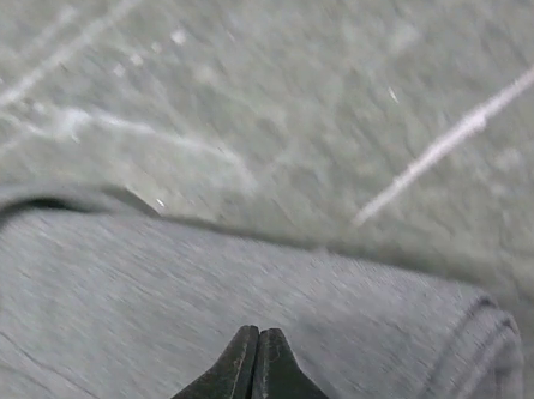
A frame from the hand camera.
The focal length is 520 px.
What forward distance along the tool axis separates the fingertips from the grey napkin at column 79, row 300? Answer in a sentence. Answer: To be level with the grey napkin at column 79, row 300, the gripper must still advance 0.045 metres.
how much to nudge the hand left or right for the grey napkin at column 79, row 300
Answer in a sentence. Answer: The side offset from the fingertips to the grey napkin at column 79, row 300 works out to 0.076 metres left.
